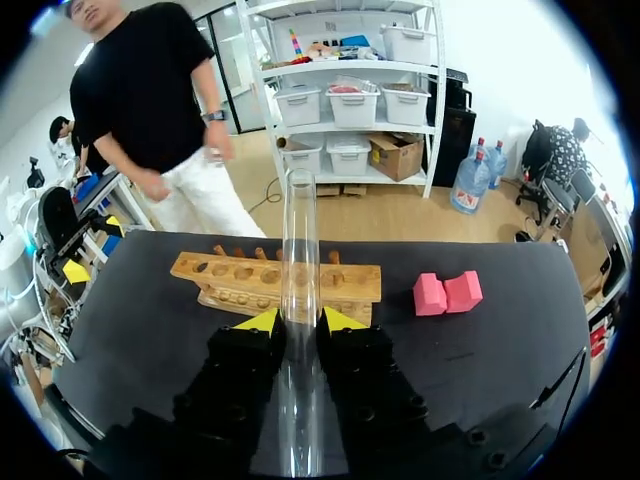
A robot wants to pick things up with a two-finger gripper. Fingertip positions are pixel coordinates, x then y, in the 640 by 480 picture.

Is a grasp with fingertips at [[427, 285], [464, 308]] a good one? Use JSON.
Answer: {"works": false, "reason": "too_narrow"}

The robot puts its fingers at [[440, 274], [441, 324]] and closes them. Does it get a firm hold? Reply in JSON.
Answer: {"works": true}

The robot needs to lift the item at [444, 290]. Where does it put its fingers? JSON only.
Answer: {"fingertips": [[440, 277], [448, 319]]}

